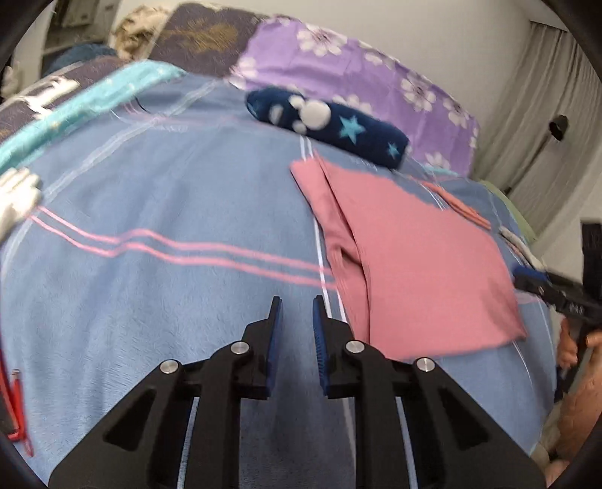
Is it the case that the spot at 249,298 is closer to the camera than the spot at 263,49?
Yes.

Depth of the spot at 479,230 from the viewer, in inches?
15.9 inches, roughly.

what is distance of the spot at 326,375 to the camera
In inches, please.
The spot at 326,375 sits about 2.8 inches away.

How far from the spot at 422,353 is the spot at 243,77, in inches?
It's about 42.7 inches.

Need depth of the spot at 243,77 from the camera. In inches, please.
I'd estimate 31.1 inches.

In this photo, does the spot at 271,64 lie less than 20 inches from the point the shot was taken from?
No.

